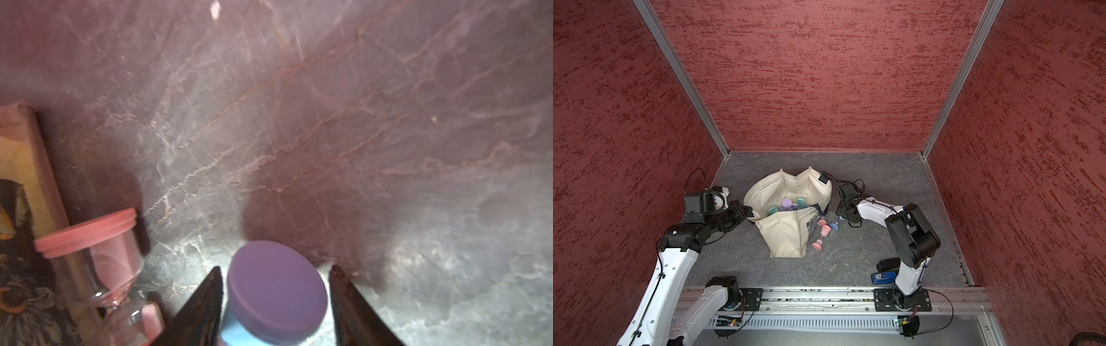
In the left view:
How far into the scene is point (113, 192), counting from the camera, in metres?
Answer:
Around 0.139 m.
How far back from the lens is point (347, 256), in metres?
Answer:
Its depth is about 0.097 m.
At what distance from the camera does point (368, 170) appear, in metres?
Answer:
The depth is 0.088 m.
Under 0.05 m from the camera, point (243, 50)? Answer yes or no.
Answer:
no
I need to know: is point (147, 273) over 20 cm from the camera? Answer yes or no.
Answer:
no
